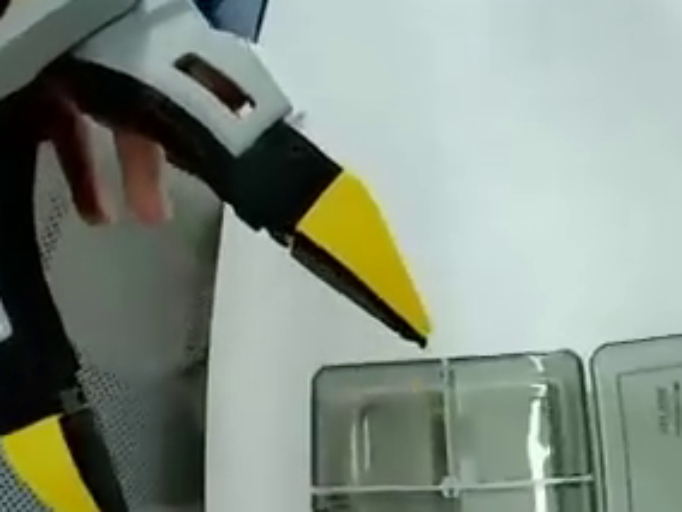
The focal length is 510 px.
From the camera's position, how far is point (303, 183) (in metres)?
0.12

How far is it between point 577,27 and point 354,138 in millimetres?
201

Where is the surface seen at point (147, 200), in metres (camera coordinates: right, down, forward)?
(-0.067, -0.021, 0.167)

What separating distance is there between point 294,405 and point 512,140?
206 millimetres

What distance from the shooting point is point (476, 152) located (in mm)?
303

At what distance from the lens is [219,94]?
0.13 meters

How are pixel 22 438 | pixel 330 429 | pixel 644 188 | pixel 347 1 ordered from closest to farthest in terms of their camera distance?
pixel 22 438
pixel 330 429
pixel 644 188
pixel 347 1

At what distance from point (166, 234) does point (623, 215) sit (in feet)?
0.90

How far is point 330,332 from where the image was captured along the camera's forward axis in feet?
0.90

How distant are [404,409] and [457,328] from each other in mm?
51

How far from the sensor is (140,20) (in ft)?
0.40

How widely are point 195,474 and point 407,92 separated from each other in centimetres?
28.7

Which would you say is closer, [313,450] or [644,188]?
[313,450]

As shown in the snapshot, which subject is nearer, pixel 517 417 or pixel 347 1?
pixel 517 417

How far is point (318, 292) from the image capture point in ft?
0.94

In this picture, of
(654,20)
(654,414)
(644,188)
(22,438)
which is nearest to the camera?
(22,438)

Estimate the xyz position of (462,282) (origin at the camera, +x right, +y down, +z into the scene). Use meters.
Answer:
(0.065, 0.013, 0.266)

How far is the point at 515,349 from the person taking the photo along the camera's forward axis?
0.24 metres

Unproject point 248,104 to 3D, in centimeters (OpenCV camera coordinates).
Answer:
(-2.4, -4.0, 12.6)

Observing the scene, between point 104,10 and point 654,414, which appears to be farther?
point 654,414

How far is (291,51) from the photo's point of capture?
0.40 metres

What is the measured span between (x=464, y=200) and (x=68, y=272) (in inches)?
9.06

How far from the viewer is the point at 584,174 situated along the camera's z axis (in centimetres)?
27.9
